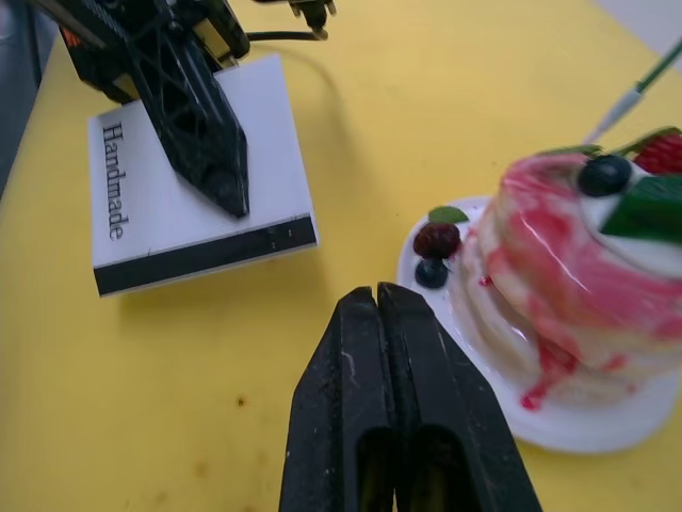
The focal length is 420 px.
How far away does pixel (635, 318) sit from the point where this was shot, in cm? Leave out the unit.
12.5

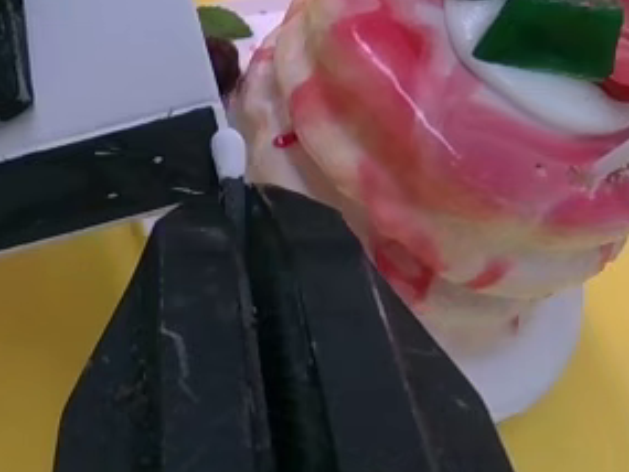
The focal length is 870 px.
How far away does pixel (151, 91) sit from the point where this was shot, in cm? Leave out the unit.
10.4

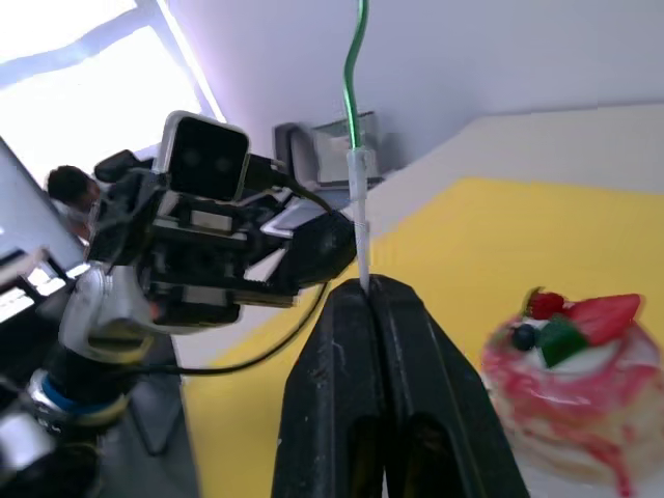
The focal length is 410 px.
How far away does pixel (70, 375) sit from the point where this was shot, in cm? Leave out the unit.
29.1

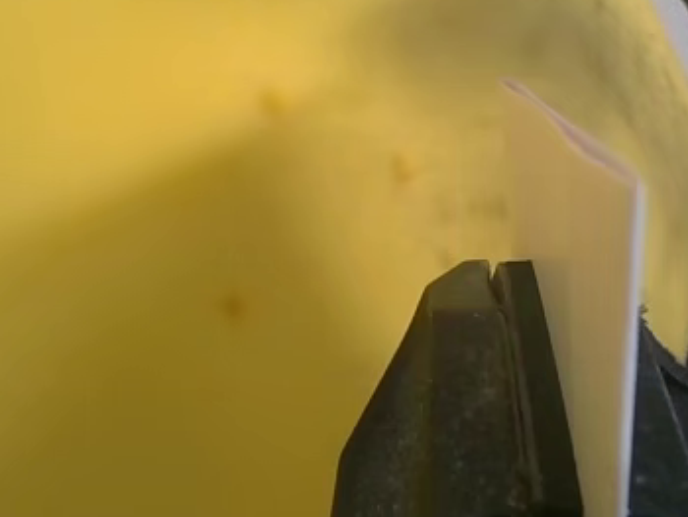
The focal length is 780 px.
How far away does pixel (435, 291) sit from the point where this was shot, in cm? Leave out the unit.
8.9

